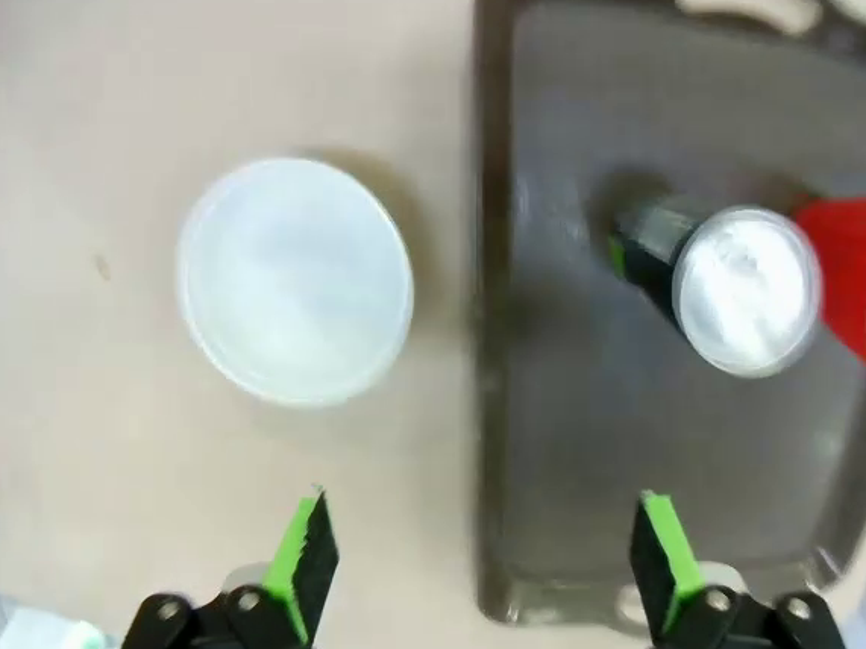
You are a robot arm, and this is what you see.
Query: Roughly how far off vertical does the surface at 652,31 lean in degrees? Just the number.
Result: 90
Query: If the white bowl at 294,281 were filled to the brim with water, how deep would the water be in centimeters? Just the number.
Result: 4.2
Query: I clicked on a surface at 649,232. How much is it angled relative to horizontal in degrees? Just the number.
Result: 88
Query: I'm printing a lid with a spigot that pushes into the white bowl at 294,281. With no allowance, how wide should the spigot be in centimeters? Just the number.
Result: 10.4
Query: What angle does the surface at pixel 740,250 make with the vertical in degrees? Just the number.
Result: 89
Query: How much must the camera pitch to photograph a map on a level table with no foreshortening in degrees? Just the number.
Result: 18
